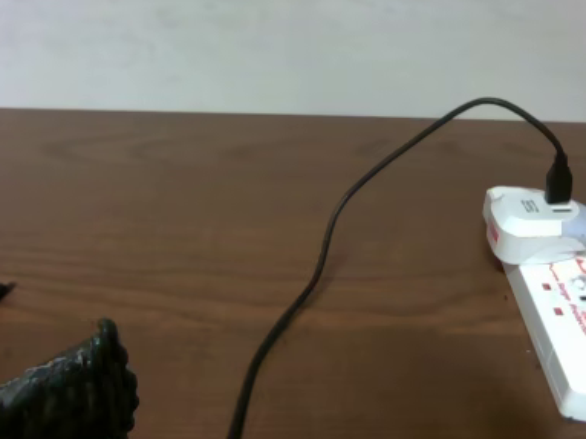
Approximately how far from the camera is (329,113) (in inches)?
24.09

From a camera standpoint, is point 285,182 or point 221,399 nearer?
point 221,399

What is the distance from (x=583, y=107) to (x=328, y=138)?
0.32 m

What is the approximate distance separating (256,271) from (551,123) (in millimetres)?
420

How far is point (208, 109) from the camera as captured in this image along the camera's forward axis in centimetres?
62.9

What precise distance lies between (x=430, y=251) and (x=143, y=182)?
28.0 cm

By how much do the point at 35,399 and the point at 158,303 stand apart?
0.28 meters

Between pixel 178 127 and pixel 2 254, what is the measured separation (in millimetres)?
243

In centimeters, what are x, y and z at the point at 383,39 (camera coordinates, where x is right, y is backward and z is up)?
(10.4, -55.2, 20.7)

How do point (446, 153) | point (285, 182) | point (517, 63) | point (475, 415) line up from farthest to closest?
1. point (517, 63)
2. point (446, 153)
3. point (285, 182)
4. point (475, 415)

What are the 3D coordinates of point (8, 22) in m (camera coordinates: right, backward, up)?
(-0.318, -0.600, 0.224)

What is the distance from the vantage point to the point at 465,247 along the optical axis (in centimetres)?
37.8

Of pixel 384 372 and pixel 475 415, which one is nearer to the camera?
pixel 475 415

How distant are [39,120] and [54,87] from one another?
0.141ft

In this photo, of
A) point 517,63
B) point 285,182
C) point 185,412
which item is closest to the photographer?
point 185,412

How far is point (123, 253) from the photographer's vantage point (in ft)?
1.33

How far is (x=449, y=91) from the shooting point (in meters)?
0.57

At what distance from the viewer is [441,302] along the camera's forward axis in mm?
332

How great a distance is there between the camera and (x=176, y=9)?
0.57 m

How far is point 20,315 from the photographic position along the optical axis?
0.36m

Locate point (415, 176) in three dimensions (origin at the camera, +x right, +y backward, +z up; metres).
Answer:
(0.120, -0.474, 0.042)

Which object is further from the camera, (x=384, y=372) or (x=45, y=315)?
(x=45, y=315)

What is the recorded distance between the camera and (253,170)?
50.3cm
